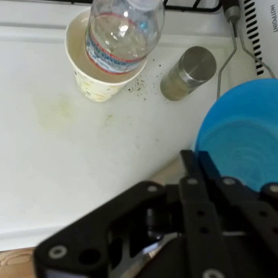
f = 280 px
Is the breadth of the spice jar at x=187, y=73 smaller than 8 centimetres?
Yes
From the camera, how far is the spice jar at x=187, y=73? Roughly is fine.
33 centimetres
